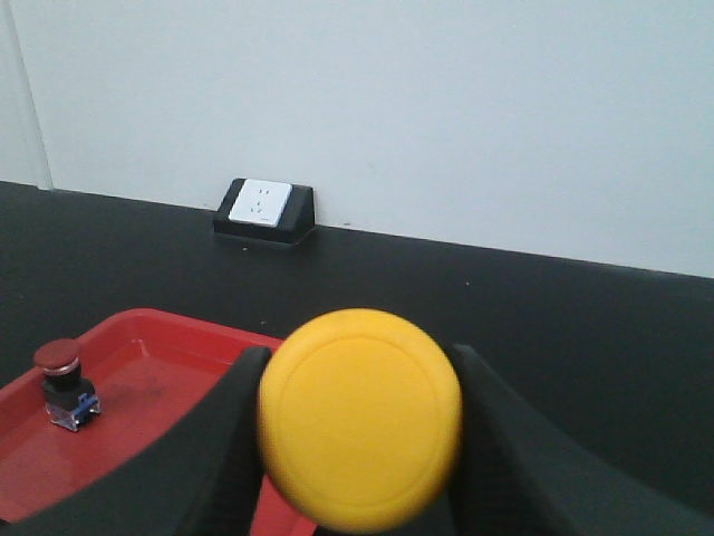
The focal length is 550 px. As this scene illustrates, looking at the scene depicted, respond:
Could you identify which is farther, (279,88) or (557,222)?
(279,88)

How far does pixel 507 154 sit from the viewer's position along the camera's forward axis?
805 millimetres

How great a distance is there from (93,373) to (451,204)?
1.792 feet

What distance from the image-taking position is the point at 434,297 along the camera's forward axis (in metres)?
0.731

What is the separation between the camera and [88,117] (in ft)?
3.372

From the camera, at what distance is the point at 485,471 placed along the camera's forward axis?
3.52 inches

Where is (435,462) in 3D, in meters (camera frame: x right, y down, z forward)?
(0.011, 0.029, 0.075)

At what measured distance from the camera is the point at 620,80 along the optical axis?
2.354ft

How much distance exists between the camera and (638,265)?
0.810 meters

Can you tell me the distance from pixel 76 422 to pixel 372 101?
22.67 inches

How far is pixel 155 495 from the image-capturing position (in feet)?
0.232

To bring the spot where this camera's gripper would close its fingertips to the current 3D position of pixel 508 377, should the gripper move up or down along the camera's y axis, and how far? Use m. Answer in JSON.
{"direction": "down", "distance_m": 0.103}

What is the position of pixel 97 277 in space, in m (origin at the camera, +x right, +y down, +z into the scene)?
(-0.364, 0.037, 0.787)

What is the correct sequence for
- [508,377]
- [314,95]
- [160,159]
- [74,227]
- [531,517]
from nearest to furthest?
[531,517] → [508,377] → [314,95] → [74,227] → [160,159]

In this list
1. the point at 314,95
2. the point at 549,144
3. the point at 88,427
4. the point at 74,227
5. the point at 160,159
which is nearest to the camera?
the point at 88,427

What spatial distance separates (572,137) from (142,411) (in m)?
0.635

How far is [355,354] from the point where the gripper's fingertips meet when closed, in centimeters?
2.2

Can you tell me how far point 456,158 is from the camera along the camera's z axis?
2.726 ft

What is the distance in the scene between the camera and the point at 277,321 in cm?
68.0

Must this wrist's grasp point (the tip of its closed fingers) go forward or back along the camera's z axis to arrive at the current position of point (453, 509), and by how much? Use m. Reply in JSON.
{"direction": "back", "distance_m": 0.020}

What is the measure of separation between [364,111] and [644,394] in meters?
0.535

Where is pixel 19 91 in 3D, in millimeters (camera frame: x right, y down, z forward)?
(-633, -302, 1053)

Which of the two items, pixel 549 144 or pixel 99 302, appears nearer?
pixel 99 302

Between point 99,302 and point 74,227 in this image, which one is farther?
point 74,227

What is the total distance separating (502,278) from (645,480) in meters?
0.351

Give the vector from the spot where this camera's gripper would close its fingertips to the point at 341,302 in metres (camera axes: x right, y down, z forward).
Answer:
(-0.018, 0.037, 0.601)

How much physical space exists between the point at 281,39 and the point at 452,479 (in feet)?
2.799
